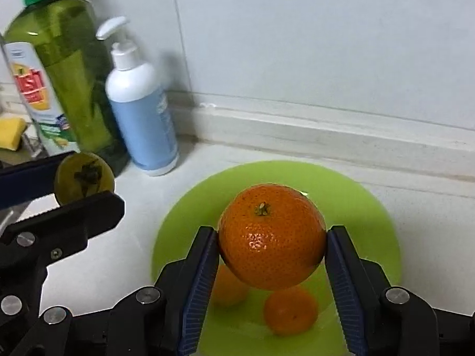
In the image, which direction should the green bottle at (61, 69) be nudged to increase its distance from the large orange at (271, 232), left or right?
A) right B) left
=> B
Were the photo printed and hung upside down on a wall, which of the green bottle at (61, 69) or the large orange at (271, 232) would be seen nearer the floor?
A) the large orange B) the green bottle
=> B
If this photo were printed on thin paper and held up to a light, would the large orange at (271, 232) look to the left or right of the green bottle at (61, 69) when seen from the back?
A) left B) right
=> A
Would `dist(the large orange at (271, 232)) < dist(the green bottle at (61, 69))` evaluate to true, with dist measured from the camera?
A) no B) yes
=> B
